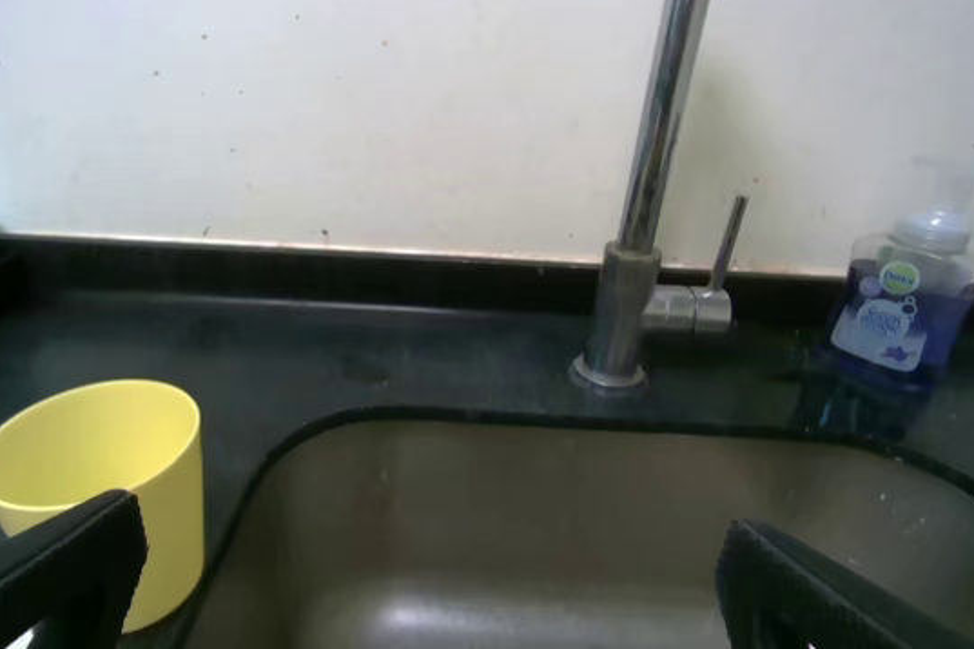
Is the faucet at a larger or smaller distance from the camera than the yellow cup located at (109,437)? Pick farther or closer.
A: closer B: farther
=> B
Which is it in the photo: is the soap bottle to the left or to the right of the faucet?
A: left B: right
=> B
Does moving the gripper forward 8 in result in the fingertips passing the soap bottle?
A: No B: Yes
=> A
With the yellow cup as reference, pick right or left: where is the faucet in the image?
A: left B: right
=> B
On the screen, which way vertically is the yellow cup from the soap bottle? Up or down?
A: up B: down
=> B
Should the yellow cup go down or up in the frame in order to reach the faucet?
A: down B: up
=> B
